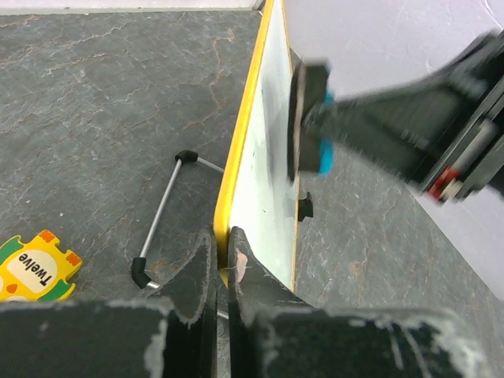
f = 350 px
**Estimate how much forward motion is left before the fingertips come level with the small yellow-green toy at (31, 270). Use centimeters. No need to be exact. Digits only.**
3

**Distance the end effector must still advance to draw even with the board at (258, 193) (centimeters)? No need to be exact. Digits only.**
4

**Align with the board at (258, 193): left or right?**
right

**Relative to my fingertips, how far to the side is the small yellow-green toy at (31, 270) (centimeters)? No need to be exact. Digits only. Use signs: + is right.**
-13

